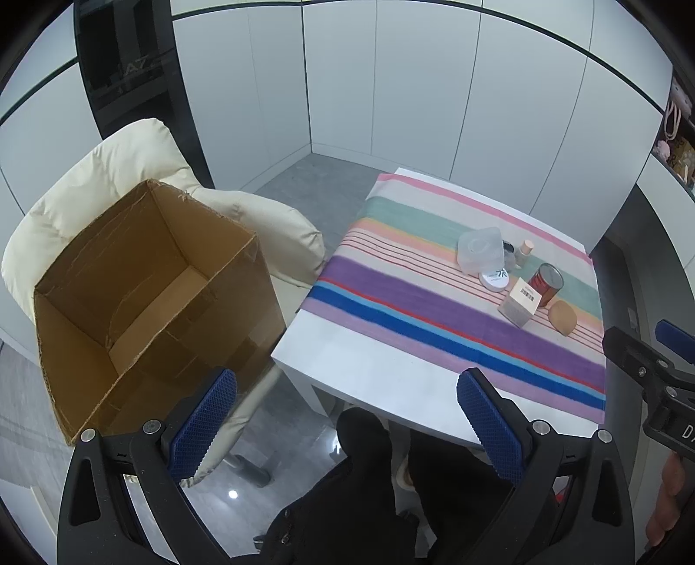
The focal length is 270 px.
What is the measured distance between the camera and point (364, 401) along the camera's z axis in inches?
12.17

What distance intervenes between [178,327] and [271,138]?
136.8 cm

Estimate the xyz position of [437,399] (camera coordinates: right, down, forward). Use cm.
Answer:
(11.7, 13.5, 30.6)

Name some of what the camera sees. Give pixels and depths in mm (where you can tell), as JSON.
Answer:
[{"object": "cream chair", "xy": [109, 174]}, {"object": "cardboard box", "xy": [143, 300], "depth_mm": 410}]

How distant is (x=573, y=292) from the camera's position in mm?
397

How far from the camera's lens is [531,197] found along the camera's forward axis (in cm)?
102.1

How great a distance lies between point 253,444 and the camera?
2.144 ft

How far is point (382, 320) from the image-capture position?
37.1cm

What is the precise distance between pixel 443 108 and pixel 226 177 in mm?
1080

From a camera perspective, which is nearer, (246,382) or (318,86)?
(246,382)

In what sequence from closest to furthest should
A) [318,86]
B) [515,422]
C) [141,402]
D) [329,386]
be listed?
[515,422], [141,402], [329,386], [318,86]

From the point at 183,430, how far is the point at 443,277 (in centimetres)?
41.5

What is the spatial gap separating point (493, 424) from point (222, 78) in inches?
51.13

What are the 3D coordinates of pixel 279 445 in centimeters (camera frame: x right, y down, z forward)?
(-18.9, 43.5, 65.7)

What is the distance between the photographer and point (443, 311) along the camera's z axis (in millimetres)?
379

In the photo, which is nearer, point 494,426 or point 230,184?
point 494,426

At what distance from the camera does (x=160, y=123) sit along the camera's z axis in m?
0.396

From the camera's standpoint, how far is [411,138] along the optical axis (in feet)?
3.863
